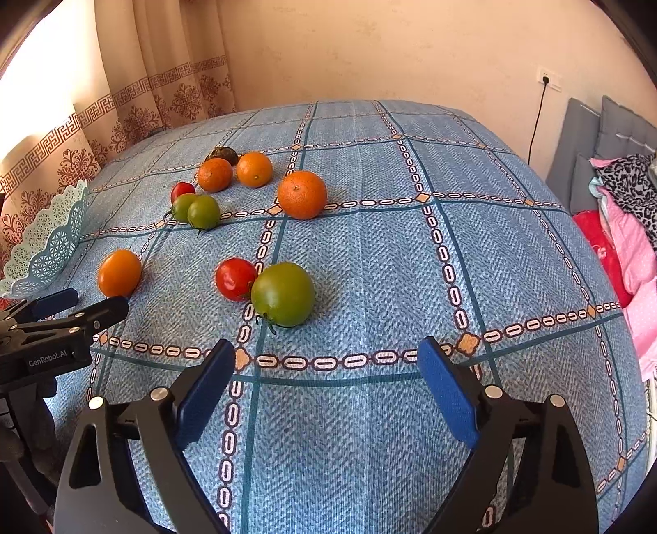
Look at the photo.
- If each object's y is its pixel distance from the top edge of the image, which is nearer zero, the orange fruit located at (302,189) or the red tomato located at (236,275)?
- the orange fruit
- Does a band rising from the image's bottom edge touch the red tomato located at (236,275) before it touches the orange fruit located at (302,189)?
- yes
